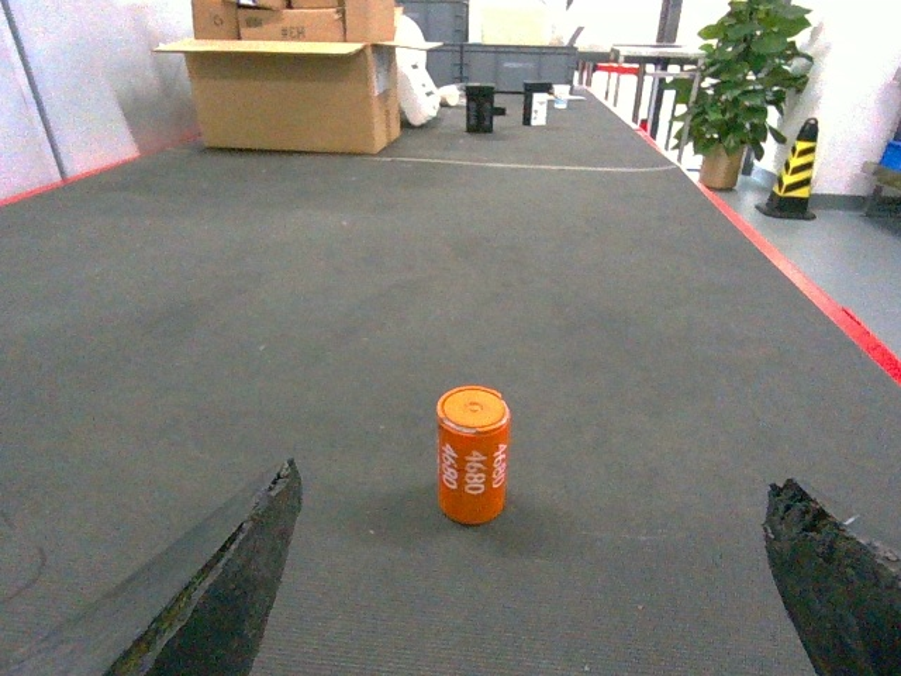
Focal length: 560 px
Any idea how wide the orange cap is in inches?
Answer:
1.7 inches
Where along the depth axis is the orange cap, counting from the camera in inches?
Answer:
13.3 inches
how long is the orange cap actually, not in the image
Answer in inches.
Answer:
3.6 inches
